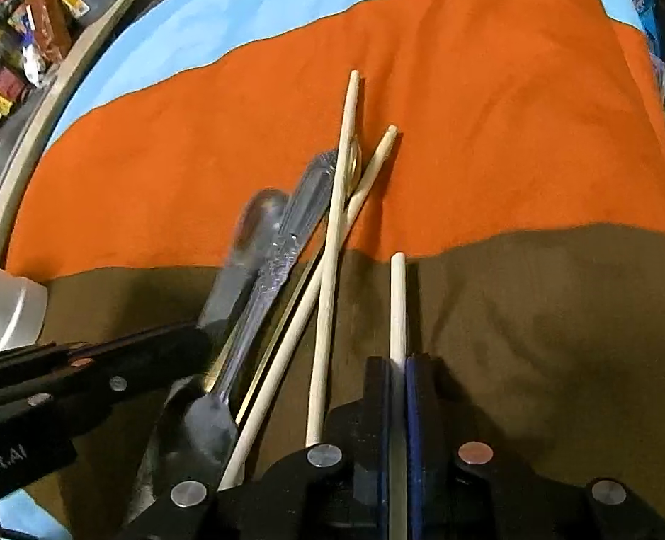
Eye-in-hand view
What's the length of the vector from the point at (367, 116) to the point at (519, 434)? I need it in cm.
14.1
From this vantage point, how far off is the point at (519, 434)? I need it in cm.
10.6
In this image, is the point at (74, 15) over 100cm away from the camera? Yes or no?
no
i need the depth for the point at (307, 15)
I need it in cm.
23.3
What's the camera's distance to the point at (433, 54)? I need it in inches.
6.9
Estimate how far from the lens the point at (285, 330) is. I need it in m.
0.154
